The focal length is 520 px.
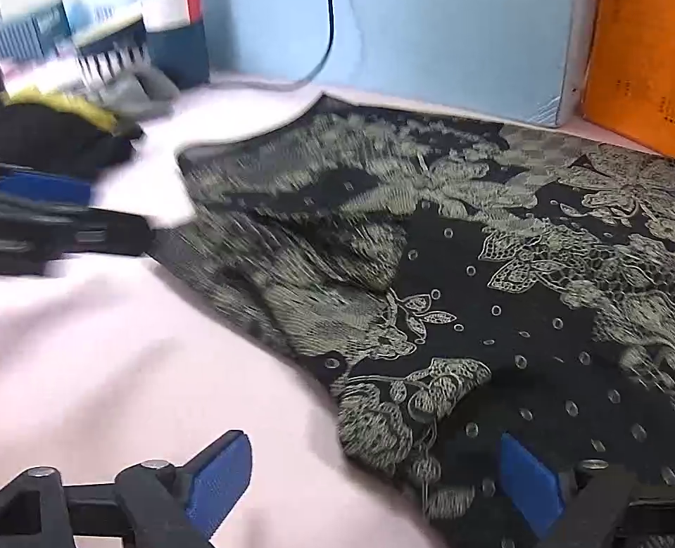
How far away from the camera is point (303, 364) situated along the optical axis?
206 millimetres

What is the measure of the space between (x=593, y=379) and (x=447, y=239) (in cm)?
11.4

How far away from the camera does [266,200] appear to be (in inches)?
12.84

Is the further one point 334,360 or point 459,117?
point 459,117

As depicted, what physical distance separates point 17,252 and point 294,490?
0.411ft

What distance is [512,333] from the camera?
8.42 inches

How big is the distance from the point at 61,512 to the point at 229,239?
0.224 metres

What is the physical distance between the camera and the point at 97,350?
223 millimetres

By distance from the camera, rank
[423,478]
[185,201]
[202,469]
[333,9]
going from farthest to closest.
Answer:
[333,9], [185,201], [423,478], [202,469]

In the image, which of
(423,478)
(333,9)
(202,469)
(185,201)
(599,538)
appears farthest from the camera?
(333,9)

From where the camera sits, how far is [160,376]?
210mm

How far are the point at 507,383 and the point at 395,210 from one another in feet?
0.461

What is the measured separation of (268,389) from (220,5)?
0.475 meters

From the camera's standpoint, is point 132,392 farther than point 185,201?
No

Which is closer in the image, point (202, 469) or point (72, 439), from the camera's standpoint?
point (202, 469)

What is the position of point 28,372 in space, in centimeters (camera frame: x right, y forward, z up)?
(-14.7, 21.4, -4.4)

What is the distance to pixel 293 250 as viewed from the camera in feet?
0.888

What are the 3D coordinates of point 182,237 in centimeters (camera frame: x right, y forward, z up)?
(-8.8, 29.0, 2.1)

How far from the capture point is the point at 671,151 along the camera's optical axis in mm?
372

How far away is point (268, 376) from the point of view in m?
0.208

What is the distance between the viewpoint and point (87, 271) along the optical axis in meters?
0.275

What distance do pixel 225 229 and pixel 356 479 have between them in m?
0.171

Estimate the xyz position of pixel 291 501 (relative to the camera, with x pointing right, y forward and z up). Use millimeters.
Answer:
(-16, 163, -76)
